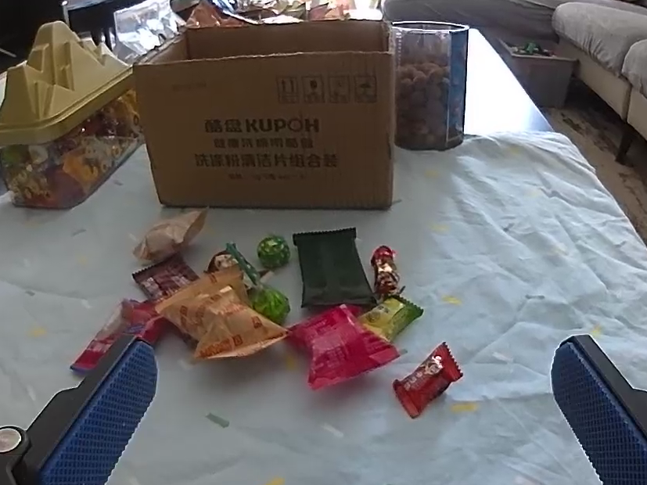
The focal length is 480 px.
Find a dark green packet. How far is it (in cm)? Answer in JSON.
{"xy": [332, 271], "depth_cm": 35.7}
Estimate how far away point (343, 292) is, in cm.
33.7
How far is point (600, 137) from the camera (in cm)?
152.2
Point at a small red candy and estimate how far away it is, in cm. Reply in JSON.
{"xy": [436, 373], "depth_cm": 25.9}
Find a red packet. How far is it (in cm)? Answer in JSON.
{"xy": [340, 345], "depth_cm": 26.9}
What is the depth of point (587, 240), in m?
0.390
